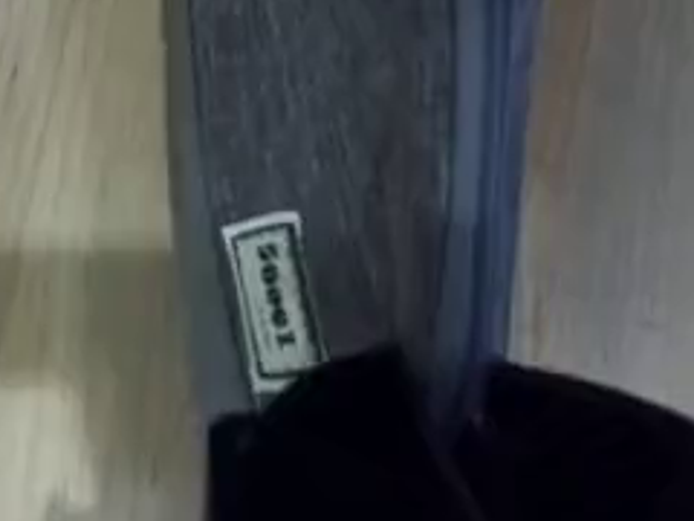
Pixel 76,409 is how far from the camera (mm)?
approx. 254 millimeters
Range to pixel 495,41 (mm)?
approx. 201 millimeters
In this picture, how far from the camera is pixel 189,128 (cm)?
approx. 23.3 centimeters
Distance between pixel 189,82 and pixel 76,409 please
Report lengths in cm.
approx. 8.6 centimeters
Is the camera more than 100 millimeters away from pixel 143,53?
yes
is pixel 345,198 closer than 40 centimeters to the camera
yes
